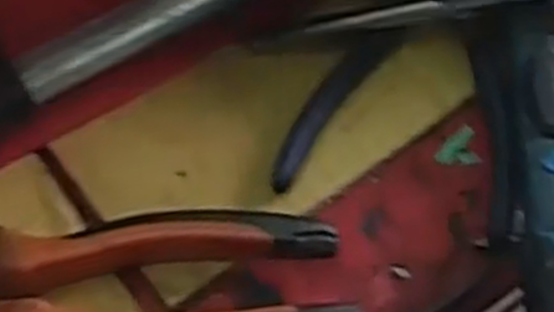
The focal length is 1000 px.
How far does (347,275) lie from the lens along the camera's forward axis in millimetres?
369

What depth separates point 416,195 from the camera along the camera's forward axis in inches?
15.16

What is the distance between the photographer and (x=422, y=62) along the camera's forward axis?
1.319 ft

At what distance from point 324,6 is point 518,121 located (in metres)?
0.092

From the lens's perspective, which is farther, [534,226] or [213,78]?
[213,78]

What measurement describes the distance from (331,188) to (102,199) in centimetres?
8.8

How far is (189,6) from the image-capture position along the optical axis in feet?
1.296

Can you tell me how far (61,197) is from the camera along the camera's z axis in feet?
1.273

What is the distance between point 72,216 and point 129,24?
7.8 centimetres

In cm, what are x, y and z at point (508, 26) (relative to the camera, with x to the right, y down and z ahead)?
(8.9, -5.0, 37.9)

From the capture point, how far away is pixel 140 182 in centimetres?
38.8

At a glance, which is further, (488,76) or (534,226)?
(488,76)

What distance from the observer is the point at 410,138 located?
390mm

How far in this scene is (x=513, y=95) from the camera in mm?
376

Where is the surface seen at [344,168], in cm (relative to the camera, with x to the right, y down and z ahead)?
(2.6, 0.5, 38.7)

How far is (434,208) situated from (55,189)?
0.481 ft

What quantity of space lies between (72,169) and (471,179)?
0.156 m

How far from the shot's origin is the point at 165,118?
39.7cm

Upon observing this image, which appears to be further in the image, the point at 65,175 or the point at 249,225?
the point at 65,175

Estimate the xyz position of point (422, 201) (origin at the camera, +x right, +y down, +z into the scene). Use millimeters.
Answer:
(56, 18, 384)

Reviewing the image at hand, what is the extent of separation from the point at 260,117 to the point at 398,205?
0.064 m
